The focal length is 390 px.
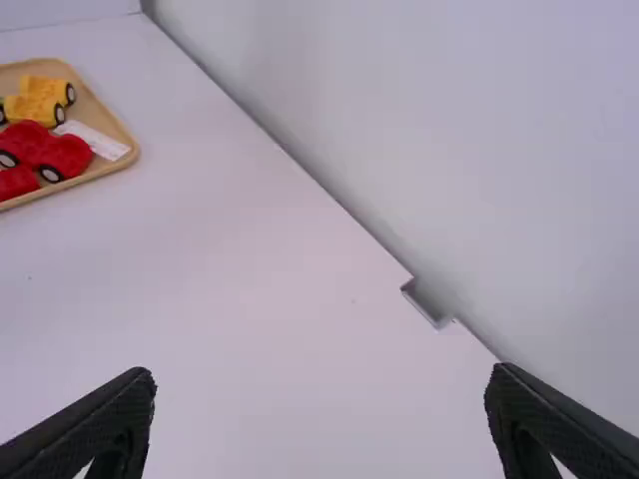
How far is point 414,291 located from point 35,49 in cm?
68.9

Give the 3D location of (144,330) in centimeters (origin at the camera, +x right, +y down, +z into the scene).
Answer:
(-17.2, 8.5, 38.0)

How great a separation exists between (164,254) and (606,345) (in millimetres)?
453

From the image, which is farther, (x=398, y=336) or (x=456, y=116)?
(x=398, y=336)

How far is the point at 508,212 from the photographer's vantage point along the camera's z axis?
379mm

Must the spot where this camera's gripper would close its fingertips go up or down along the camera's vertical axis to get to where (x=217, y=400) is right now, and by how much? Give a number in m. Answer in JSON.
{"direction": "down", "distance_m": 0.107}

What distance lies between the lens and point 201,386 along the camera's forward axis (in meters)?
0.359

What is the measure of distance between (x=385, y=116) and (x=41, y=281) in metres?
0.403

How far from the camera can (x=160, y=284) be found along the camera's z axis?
1.353 ft

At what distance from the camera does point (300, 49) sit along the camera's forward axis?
50.3 centimetres

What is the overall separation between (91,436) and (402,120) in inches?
16.48

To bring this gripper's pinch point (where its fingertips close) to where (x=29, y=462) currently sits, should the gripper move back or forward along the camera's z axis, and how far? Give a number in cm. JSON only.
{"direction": "back", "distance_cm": 3.8}

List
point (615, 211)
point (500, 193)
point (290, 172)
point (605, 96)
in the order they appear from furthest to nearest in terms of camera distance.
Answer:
point (290, 172) > point (500, 193) > point (615, 211) > point (605, 96)

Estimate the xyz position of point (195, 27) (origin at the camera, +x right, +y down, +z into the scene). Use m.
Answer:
(-0.218, -0.377, 0.674)

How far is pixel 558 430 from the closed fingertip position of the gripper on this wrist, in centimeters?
4.9

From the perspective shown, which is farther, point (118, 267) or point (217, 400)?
point (118, 267)

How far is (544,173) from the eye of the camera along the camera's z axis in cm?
33.8

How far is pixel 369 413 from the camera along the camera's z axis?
1.226ft

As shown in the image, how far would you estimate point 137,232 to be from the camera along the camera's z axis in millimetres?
446

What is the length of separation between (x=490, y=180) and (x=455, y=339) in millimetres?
183

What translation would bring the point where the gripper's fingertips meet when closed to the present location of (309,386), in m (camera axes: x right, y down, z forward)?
(-0.012, 0.103, 0.283)

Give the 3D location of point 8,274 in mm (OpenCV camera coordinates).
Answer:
(-312, 31, 387)

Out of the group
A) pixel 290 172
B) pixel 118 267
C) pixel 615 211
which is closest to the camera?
pixel 615 211

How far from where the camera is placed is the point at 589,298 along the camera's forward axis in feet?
1.160

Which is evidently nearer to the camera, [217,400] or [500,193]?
[217,400]

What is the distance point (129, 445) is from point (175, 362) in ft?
1.008

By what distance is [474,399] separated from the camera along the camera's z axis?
0.403m
